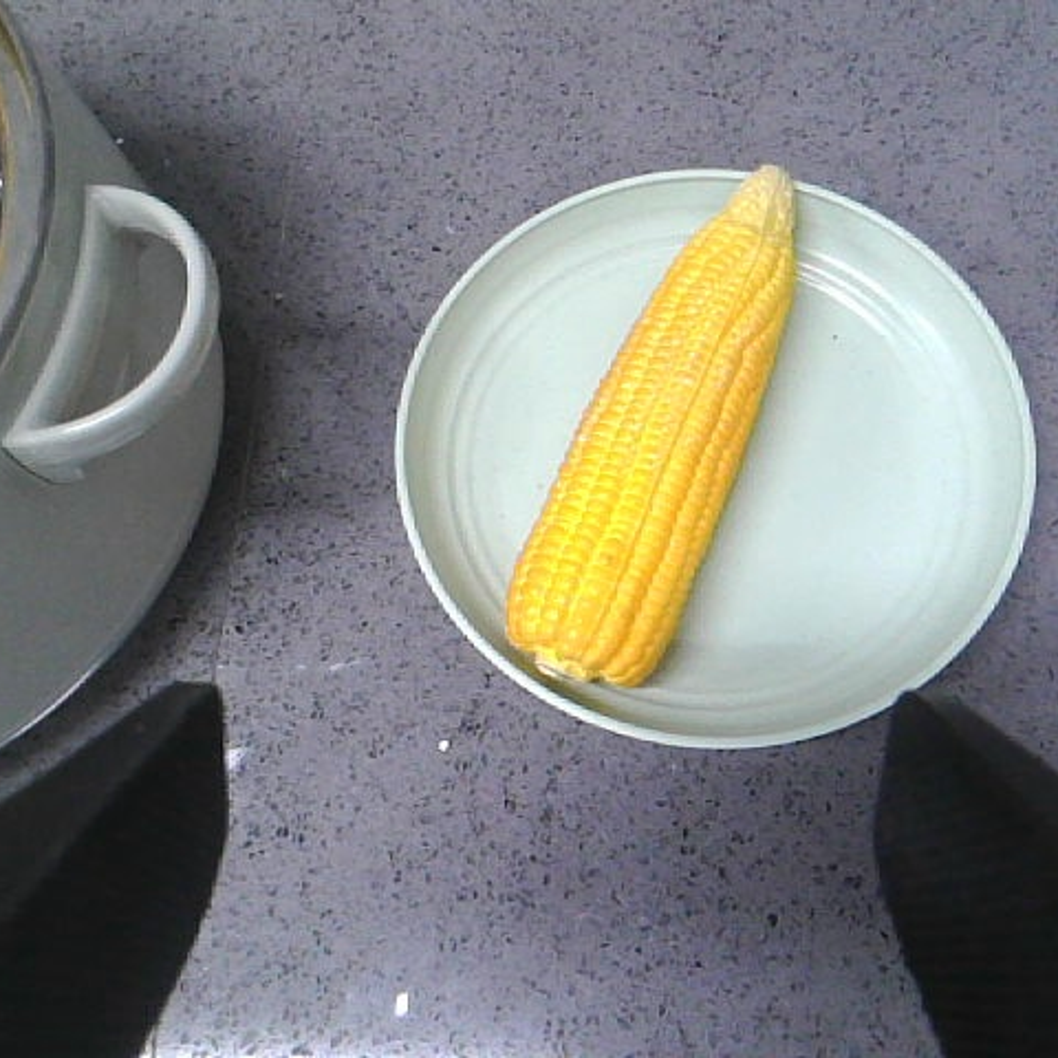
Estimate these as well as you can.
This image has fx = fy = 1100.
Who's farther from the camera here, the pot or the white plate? white plate
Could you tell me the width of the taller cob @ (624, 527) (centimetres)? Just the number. 4.7
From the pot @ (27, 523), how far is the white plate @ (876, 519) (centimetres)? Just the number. 24.2
